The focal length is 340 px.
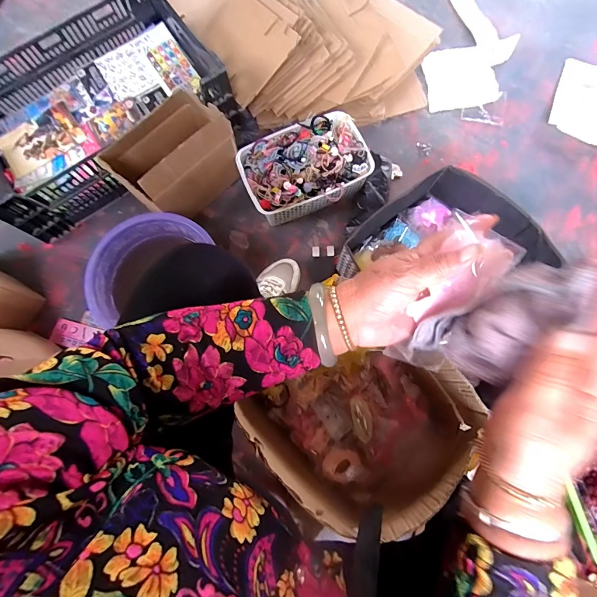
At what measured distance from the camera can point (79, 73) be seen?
902 mm

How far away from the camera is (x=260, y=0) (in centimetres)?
84.3

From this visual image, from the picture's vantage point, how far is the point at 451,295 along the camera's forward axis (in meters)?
0.286

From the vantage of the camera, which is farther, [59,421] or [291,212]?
[291,212]

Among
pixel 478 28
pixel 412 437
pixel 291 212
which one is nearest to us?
pixel 412 437

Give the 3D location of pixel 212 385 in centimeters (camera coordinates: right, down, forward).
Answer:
(-7.2, 7.3, 28.4)

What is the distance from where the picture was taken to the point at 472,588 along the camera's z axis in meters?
0.231

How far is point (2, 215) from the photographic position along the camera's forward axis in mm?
749

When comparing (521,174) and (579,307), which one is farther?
(521,174)

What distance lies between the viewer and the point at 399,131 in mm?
916

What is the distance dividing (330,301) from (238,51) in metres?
0.884

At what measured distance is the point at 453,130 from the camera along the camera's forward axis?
923mm

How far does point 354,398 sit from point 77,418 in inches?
21.60

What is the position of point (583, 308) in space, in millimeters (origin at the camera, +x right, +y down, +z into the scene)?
(171, 6, 202)

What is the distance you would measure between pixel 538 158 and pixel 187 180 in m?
0.911

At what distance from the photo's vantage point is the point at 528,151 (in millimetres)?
914

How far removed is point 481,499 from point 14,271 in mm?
1077

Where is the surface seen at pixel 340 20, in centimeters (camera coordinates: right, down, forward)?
(11.5, -75.3, 91.4)

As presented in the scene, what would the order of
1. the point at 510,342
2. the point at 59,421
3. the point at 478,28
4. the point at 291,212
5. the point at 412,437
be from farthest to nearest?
the point at 478,28
the point at 291,212
the point at 412,437
the point at 510,342
the point at 59,421

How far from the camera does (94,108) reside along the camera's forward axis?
88.9 centimetres

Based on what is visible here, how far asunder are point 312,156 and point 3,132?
838mm

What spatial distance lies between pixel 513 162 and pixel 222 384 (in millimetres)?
994

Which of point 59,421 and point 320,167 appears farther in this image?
point 320,167
